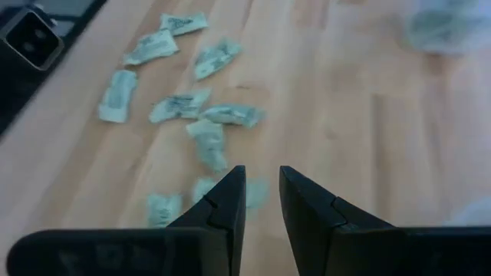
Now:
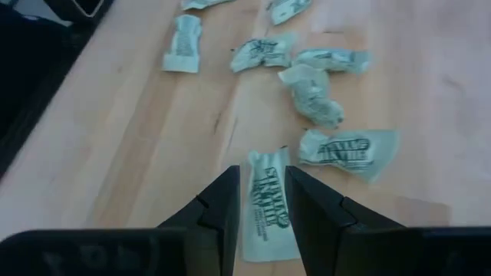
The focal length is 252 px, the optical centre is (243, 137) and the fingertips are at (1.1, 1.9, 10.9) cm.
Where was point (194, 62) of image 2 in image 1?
[121, 114]
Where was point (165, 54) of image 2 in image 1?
[100, 105]
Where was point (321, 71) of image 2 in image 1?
[219, 126]
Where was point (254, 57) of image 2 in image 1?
[170, 111]
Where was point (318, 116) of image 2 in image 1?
[211, 165]
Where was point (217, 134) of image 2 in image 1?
[133, 177]
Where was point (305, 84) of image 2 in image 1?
[206, 137]
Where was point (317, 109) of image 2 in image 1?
[211, 159]
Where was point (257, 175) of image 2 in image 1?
[153, 214]
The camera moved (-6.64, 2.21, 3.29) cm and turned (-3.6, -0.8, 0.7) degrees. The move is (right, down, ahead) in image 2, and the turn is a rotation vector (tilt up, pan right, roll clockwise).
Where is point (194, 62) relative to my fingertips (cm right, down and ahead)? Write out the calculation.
Same point in image 1: (121, 114)
Lens distortion: small
Corrected for the turn = (121, 114) rotated by (3.6, 0.8, -0.7) degrees = (124, 100)
Parallax in x = 124 - 194 = -70 px
Pixels from centre = 124 - 243 = -119 px
Depth = (focal length × move right - pixels from centre × move ahead) / parallax = (252 × (-6.64) - (-119) × 3.29) / (-70) = (-1673.28 - (-391.51)) / (-70) = -1281.77 / (-70) = 18.3 cm
Right of the camera = (x - centre x) × depth / focal length = (194 - 243) × 18.3 / 252 = -3.6 cm
Down from the camera = (y - centre y) × depth / focal length = (62 - 137) × 18.3 / 252 = -5.4 cm
Offset = (right, down, depth) - fingertips = (-3.6, -5.4, 18.3) - (1.1, 1.9, 10.9) = (-4.7, -7.3, 7.4) cm
Would the fingertips close on that exact spot? no
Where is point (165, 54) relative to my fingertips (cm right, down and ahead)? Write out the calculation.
Same point in image 1: (100, 105)
Lens distortion: small
Corrected for the turn = (100, 105) rotated by (3.6, 0.8, -0.7) degrees = (103, 91)
Parallax in x = 103 - 165 = -62 px
Pixels from centre = 103 - 243 = -140 px
Depth = (focal length × move right - pixels from centre × move ahead) / parallax = (252 × (-6.64) - (-140) × 3.29) / (-62) = (-1673.28 - (-460.6)) / (-62) = -1212.68 / (-62) = 19.6 cm
Right of the camera = (x - centre x) × depth / focal length = (165 - 243) × 19.6 / 252 = -6.1 cm
Down from the camera = (y - centre y) × depth / focal length = (54 - 137) × 19.6 / 252 = -6.5 cm
Offset = (right, down, depth) - fingertips = (-6.1, -6.5, 19.6) - (1.1, 1.9, 10.9) = (-7.2, -8.4, 8.7) cm
Would the fingertips close on that exact spot? no
